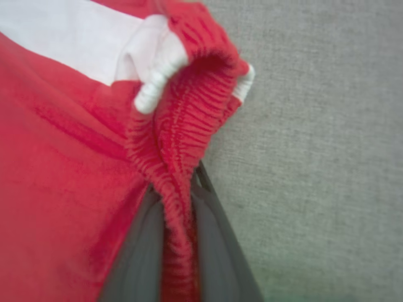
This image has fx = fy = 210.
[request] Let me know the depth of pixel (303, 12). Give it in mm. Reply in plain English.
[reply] From the lens, pixel (303, 12) is about 120 millimeters away.
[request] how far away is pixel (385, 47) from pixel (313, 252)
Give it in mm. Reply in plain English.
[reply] From pixel (313, 252) to pixel (385, 47) it is 117 millimeters.
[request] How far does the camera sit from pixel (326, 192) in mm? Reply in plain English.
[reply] From the viewpoint of this photo, pixel (326, 192) is 99 millimeters away.
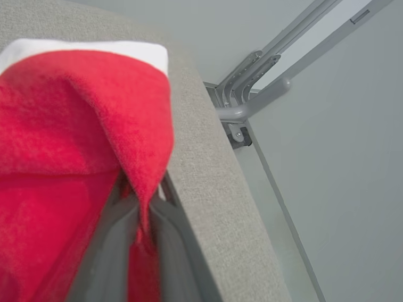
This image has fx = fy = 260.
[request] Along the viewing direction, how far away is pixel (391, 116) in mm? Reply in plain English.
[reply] In camera coordinates, pixel (391, 116) has a depth of 569 millimeters.
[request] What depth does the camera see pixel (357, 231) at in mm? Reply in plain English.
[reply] Judging by eye, pixel (357, 231) is 605 millimeters from the camera.
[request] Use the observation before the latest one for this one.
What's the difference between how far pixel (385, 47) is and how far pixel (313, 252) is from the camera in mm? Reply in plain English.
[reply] The distance from the camera to pixel (385, 47) minus the distance to pixel (313, 252) comes out to 21 millimeters.
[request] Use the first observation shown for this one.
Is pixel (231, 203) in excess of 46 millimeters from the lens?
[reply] yes
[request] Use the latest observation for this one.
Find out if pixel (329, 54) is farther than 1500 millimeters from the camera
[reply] no
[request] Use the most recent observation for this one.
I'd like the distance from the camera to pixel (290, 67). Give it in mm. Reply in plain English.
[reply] The depth of pixel (290, 67) is 723 millimeters.
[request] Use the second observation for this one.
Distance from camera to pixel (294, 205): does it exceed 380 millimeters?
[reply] yes
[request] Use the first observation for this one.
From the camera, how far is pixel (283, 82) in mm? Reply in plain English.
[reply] In camera coordinates, pixel (283, 82) has a depth of 109 millimeters.
